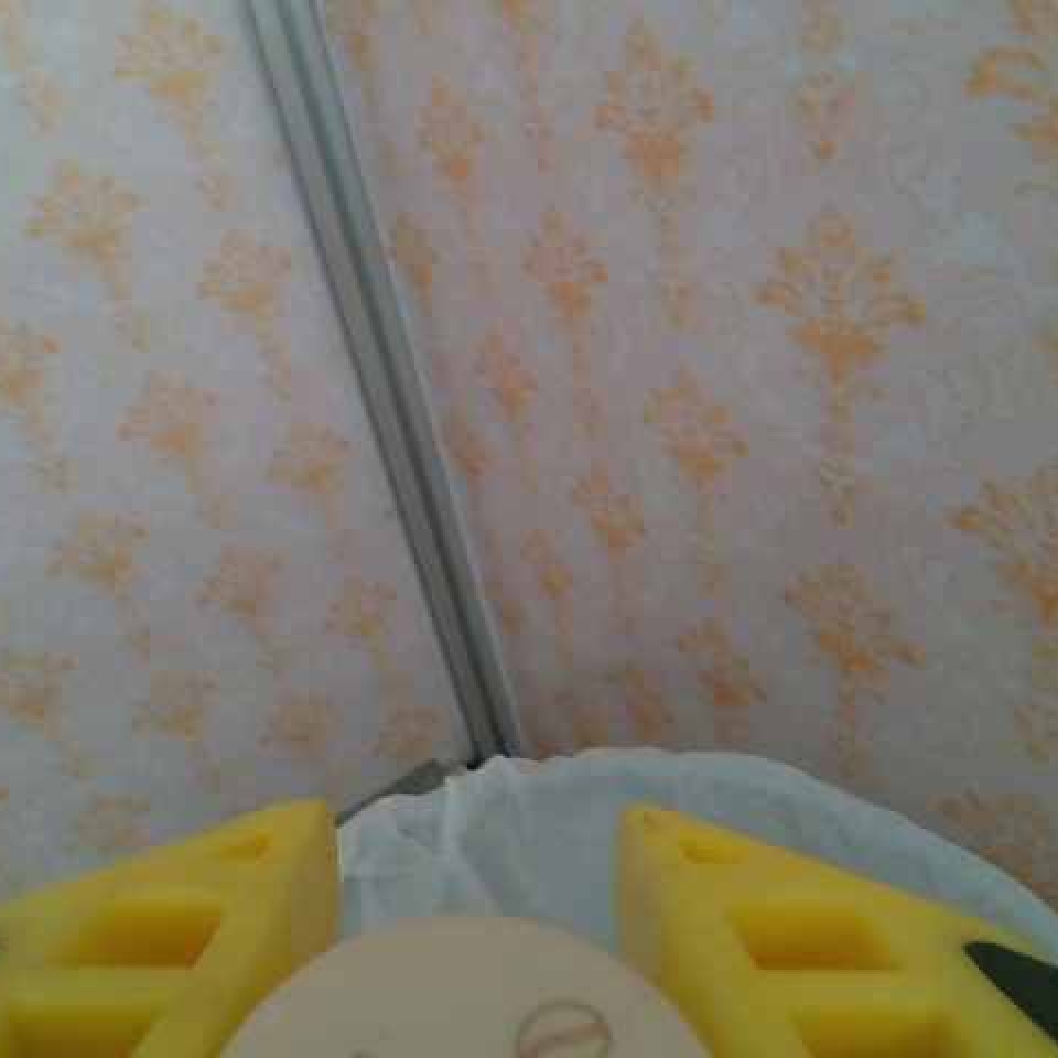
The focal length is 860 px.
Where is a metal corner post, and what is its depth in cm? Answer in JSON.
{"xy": [331, 181], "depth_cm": 49.7}
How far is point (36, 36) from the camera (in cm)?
42.9
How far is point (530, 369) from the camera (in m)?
0.44
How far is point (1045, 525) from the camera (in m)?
0.23
